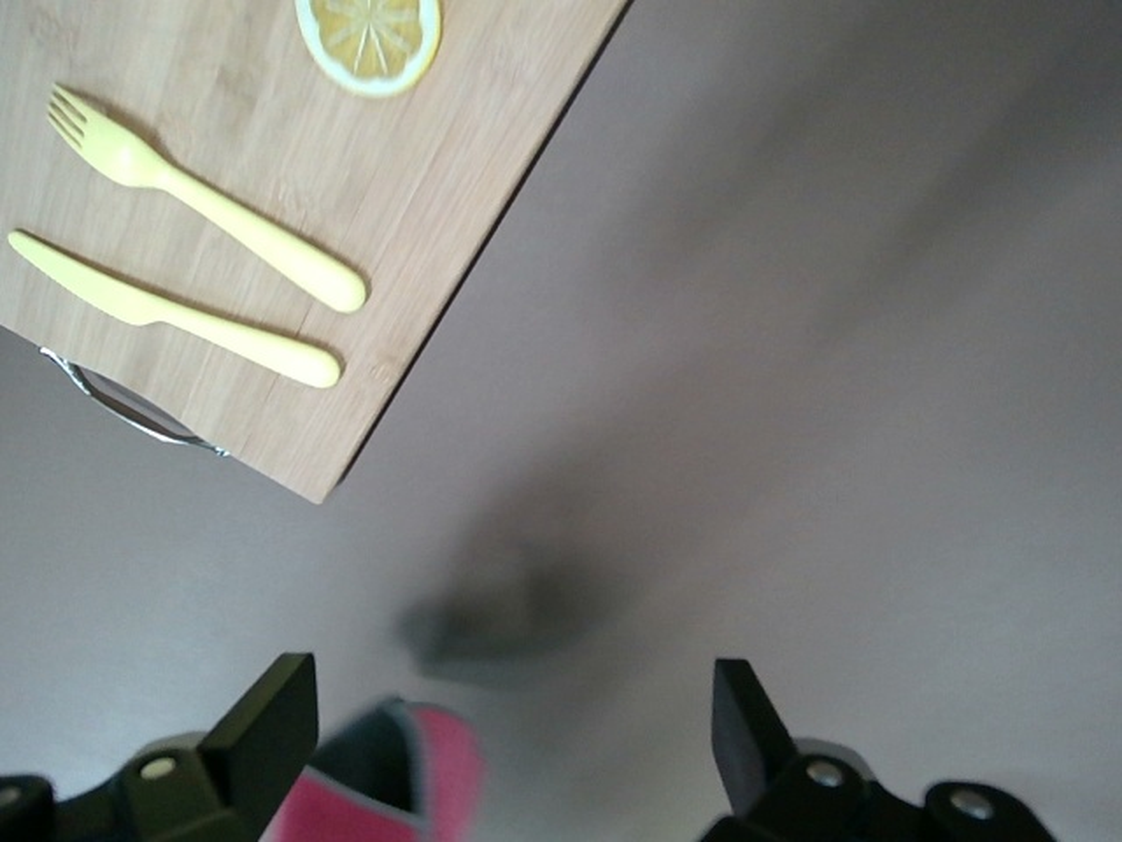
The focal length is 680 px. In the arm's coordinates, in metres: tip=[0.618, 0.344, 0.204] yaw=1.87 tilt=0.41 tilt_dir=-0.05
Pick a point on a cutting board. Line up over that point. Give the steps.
Cutting board: at (398, 183)
Going straight down, the gripper lands at: (597, 349)
Error right in the picture ≈ -0.088 m
Error up in the picture ≈ 0.082 m
Picture right, in the arm's axes = (cos(yaw), sin(yaw)) = (cos(1.87), sin(1.87)) = (-0.295, 0.956)
Picture up, in the arm's axes = (-sin(yaw), cos(yaw)) = (-0.956, -0.295)
Move = error right × picture right + error up × picture up = -0.088 × (-0.295, 0.956) + 0.082 × (-0.956, -0.295) = (-0.052, -0.108) m
Goal = tip + move = (0.618, 0.344) + (-0.052, -0.108) = (0.566, 0.236) m
Distance to move = √((-0.052)² + (-0.108)²) = 0.120 m
Already lined up (within 0.02 m)? 0.120 ≥ 0.02, so no
